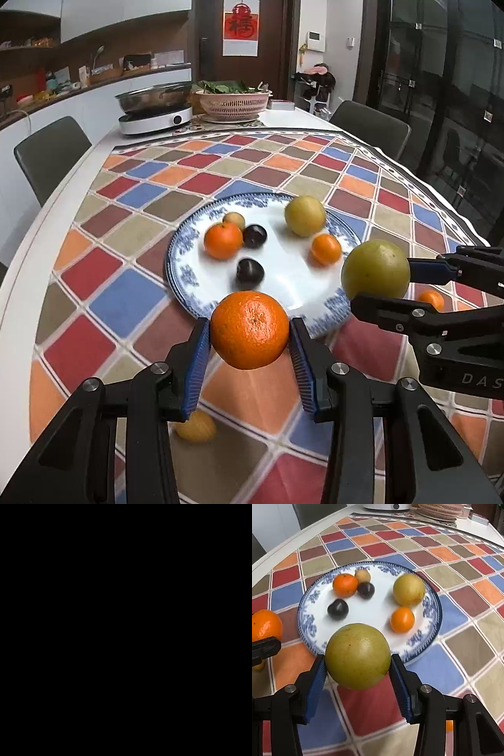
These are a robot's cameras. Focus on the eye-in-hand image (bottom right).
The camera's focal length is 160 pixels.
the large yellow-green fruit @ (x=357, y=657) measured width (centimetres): 4.7
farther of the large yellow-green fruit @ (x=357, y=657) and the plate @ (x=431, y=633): plate
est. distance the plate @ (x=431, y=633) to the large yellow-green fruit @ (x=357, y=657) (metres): 0.132
